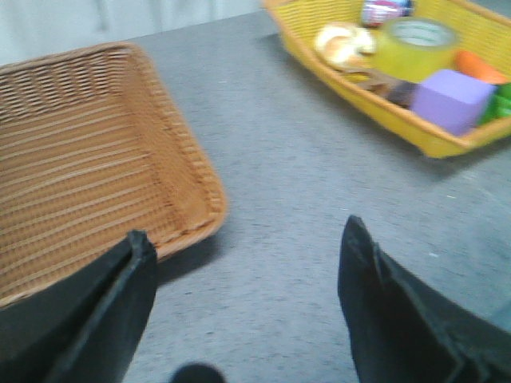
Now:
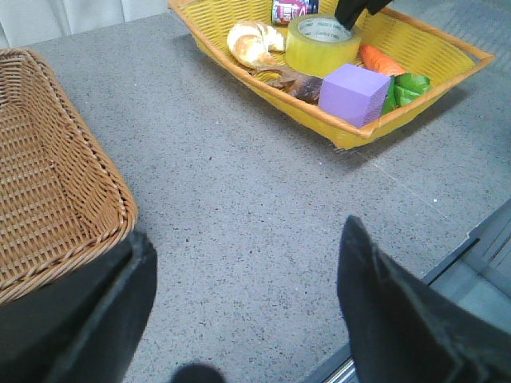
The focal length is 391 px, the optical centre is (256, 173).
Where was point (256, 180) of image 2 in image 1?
[337, 184]
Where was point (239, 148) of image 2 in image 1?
[321, 150]
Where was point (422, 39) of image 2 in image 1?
out of view
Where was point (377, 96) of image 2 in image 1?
[478, 105]
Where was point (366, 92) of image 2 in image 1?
[467, 100]
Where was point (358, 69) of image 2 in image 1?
[459, 75]
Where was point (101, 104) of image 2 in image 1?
[191, 98]
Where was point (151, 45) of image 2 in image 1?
[238, 43]
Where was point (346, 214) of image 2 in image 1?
[433, 226]
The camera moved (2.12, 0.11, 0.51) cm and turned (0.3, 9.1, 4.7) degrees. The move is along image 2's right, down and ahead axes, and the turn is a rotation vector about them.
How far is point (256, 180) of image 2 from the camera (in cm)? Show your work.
Same point in image 1: (337, 184)
Lens distortion: small
With the camera's turn undone = (337, 184) rotated by (-0.3, -9.1, -4.7) degrees = (275, 182)
Disparity in x = 275 - 256 = 19 px
Pixels from centre = 275 - 256 = 19 px
Depth = (focal length × move right - pixels from centre × move ahead) / disparity = (391 × 2.12 - 19 × 0.51) / 19 = (828.92 - 9.69) / 19 = 819.23 / 19 = 43.1 cm
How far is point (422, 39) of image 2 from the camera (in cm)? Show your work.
Same point in image 1: out of view, so can't triangulate
Depth by eye ≈ 58.0 cm
